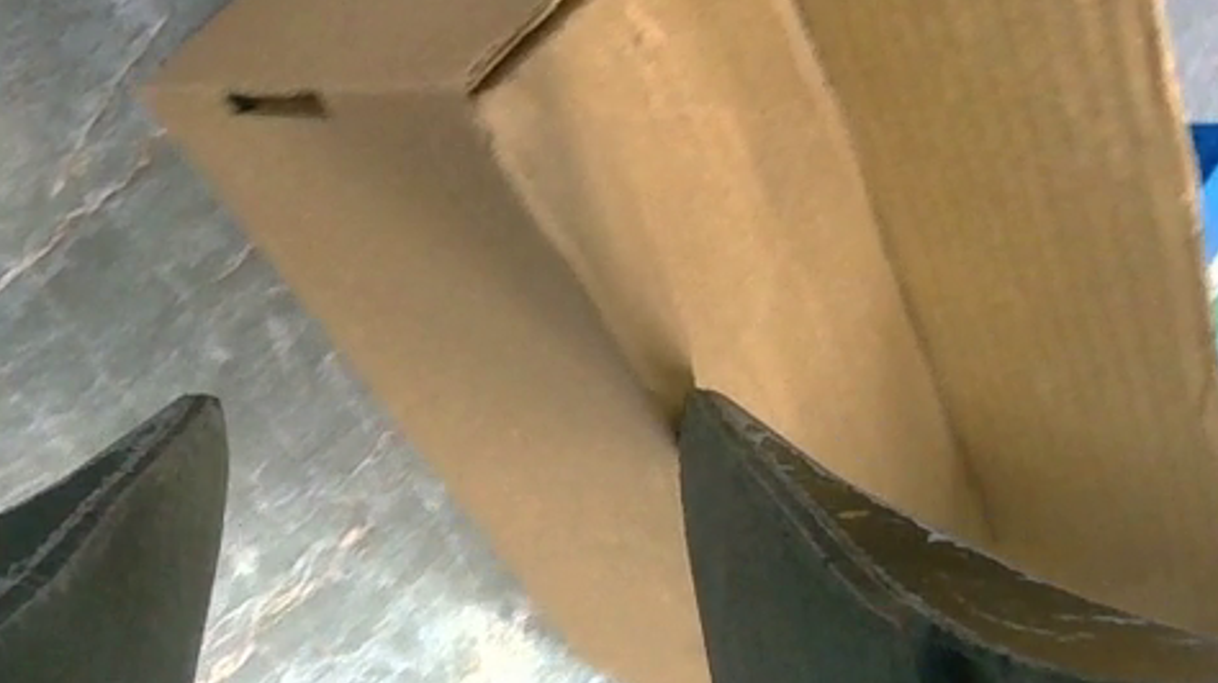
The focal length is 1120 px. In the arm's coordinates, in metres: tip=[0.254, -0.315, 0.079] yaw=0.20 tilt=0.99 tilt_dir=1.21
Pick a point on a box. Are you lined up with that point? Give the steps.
Box: pixel (646, 134)
Going straight down, the gripper lands at: (206, 355)
Offset right in the image ≈ 0.012 m
Offset up in the image ≈ 0.037 m
Image right, in the arm's axes = (cos(yaw), sin(yaw)) = (cos(0.20), sin(0.20)) = (0.980, 0.199)
Image up, in the arm's axes = (-sin(yaw), cos(yaw)) = (-0.199, 0.980)
Move = offset right · image right + offset up · image up = 0.012 · (0.980, 0.199) + 0.037 · (-0.199, 0.980) = (0.004, 0.039) m
New position = tip + move = (0.254, -0.315) + (0.004, 0.039) = (0.258, -0.276) m
Length of the move = √(0.004² + 0.039²) = 0.039 m
Lined up (within 0.02 m)? 0.039 ≥ 0.02, so no
